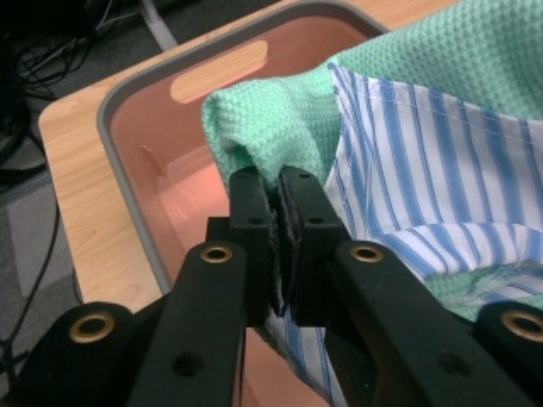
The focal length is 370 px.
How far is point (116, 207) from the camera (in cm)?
31.0
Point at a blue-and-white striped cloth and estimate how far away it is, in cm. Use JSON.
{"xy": [465, 183], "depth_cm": 12.1}
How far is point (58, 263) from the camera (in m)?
1.072
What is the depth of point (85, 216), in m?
0.311
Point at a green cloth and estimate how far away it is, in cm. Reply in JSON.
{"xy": [492, 51], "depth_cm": 10.4}
